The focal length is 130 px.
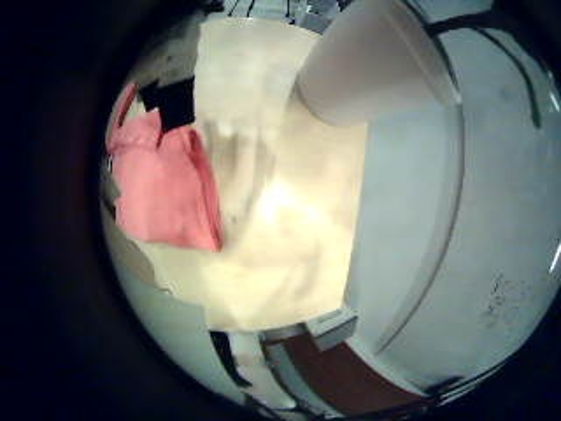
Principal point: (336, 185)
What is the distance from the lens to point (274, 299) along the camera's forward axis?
0.732ft

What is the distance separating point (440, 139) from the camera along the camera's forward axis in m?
0.481

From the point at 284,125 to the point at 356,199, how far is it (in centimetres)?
21.7

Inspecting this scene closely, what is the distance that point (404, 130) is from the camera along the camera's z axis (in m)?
0.621

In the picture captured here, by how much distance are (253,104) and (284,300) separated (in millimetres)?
414

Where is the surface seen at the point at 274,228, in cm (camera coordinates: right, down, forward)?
(-11.0, 7.7, 21.4)

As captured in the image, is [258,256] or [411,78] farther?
[258,256]

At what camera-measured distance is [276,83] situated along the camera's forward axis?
0.177 metres

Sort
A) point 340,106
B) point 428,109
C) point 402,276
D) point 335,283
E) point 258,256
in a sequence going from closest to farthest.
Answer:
point 340,106 < point 258,256 < point 335,283 < point 428,109 < point 402,276

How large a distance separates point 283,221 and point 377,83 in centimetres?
24.5

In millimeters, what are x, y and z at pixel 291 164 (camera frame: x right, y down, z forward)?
(-76, -37, 217)

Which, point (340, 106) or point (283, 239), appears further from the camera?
point (283, 239)

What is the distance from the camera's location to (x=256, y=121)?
17.5cm

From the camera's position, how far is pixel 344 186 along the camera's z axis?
0.283 meters

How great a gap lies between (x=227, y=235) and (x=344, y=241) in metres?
0.249

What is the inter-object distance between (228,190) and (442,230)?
2.452 ft

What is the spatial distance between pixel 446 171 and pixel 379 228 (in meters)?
0.488

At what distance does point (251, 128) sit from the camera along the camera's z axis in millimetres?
173

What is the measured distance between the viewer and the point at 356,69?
103 millimetres

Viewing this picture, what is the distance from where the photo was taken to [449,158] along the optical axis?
0.457 metres

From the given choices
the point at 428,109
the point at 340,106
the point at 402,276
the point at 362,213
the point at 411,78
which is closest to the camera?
the point at 411,78

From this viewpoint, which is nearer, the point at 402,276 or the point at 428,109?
the point at 428,109

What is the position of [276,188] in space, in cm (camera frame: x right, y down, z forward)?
(-10.1, 0.5, 20.8)
